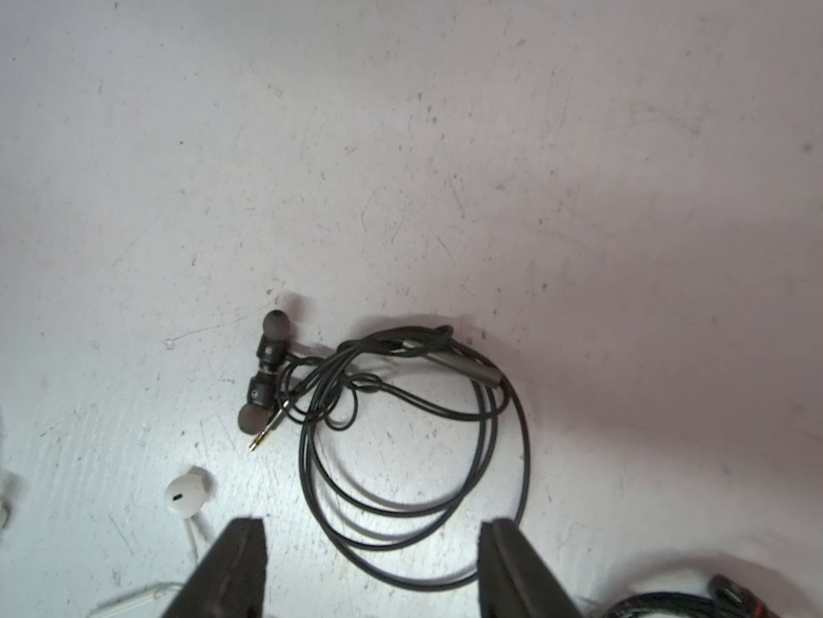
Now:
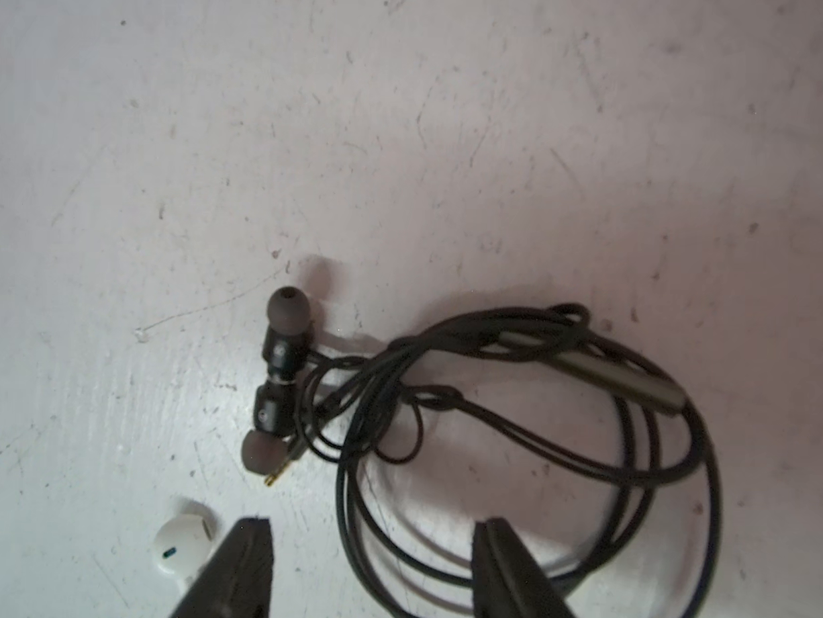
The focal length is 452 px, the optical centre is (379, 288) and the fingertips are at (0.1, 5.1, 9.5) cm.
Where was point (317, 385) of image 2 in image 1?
[290, 377]
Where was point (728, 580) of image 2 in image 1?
[540, 503]
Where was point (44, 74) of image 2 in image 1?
[122, 168]
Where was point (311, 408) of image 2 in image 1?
[286, 391]
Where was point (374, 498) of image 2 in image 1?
[324, 456]
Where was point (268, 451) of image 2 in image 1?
[257, 418]
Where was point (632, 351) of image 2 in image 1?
[481, 355]
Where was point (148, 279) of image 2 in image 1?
[179, 305]
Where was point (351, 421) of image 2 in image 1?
[311, 398]
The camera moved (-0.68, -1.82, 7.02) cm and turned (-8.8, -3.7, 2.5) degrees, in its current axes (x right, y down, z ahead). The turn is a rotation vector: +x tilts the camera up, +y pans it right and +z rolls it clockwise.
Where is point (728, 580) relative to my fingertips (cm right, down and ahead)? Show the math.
In image 1: (540, 503)
Lens distortion: small
With the camera's turn undone = (540, 503) rotated by (8.8, 3.7, -2.5) degrees = (571, 420)
Disparity in y = 420 - 580 = -160 px
Pixels from centre = 420 - 288 = 132 px
Depth = (focal length * move down - pixels from centre * move ahead) / disparity = (452 * (-1.82) - 132 * 7.02) / (-160) = (-822.64 - 926.64) / (-160) = -1749.28 / (-160) = 10.9 cm
Right of the camera: about 8.5 cm
Down from the camera: about 6.6 cm
Offset = (right, down, depth) - fingertips = (8.5, 6.6, 10.9) - (0.1, 5.1, 9.5) = (8.4, 1.5, 1.4) cm
Between the fingers? no
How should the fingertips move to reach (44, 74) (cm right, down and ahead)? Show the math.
In image 1: (122, 168)
Lens distortion: small
With the camera's turn undone = (122, 168) rotated by (8.8, 3.7, -2.5) degrees = (141, 107)
Disparity in x = 141 - 44 = 97 px
Pixels from centre = 141 - 379 = -238 px
Depth = (focal length * move right - pixels from centre * move ahead) / disparity = (452 * (-0.68) - (-238) * 7.02) / 97 = (-307.36 - (-1670.76)) / 97 = 1363.4 / 97 = 14.1 cm
Right of the camera: about -10.5 cm
Down from the camera: about -6.2 cm
Offset = (right, down, depth) - fingertips = (-10.5, -6.2, 14.1) - (0.1, 5.1, 9.5) = (-10.6, -11.3, 4.6) cm
Between the fingers? no
